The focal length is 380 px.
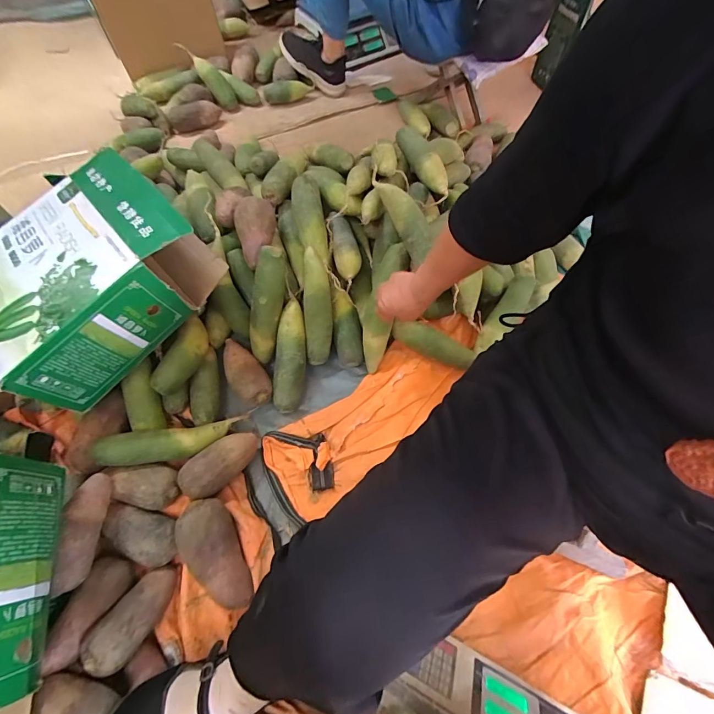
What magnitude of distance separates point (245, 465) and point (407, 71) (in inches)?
56.11

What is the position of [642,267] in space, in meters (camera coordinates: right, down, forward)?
(0.150, -0.047, 0.198)

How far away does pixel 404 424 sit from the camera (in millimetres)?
725

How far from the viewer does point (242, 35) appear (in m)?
1.474

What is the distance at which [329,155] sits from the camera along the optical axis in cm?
89.3

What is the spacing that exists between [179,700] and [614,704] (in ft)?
1.899

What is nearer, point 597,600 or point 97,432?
point 597,600

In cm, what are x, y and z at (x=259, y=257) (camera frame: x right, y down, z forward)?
(-18.3, -18.8, 71.0)

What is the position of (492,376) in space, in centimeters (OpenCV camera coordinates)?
(14.0, 2.0, 39.1)

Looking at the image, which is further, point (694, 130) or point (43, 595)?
point (43, 595)

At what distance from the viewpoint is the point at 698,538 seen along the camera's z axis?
10.53 inches

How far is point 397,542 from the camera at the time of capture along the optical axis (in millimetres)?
277

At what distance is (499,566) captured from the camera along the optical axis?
0.294 m

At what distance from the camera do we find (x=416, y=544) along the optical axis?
276mm

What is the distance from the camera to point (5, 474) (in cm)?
45.0

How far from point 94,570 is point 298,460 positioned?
13.29 inches

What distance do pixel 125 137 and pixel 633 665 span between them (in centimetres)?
159.0

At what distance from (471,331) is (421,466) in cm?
55.0

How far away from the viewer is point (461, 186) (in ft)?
2.980

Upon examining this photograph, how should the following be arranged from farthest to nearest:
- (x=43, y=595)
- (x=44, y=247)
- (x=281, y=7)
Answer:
1. (x=281, y=7)
2. (x=44, y=247)
3. (x=43, y=595)

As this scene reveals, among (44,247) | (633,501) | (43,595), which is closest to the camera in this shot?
(633,501)

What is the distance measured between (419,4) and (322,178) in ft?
1.496
